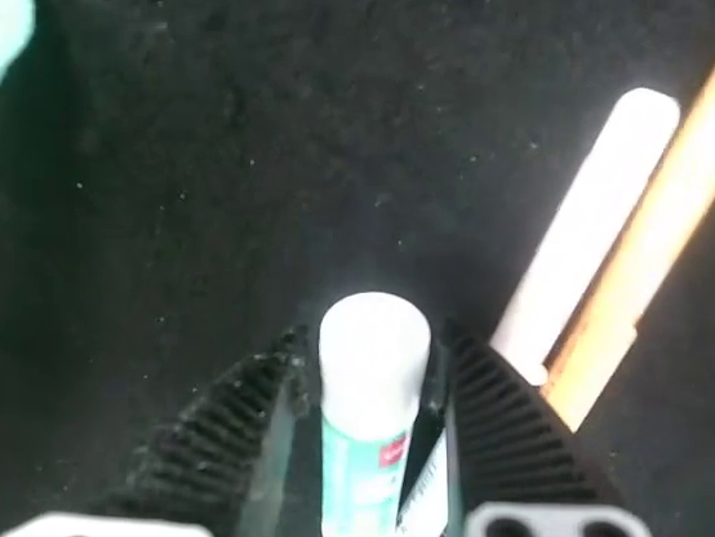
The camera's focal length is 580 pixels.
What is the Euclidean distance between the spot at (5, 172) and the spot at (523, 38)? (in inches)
4 inches
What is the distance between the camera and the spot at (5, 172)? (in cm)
13 centimeters
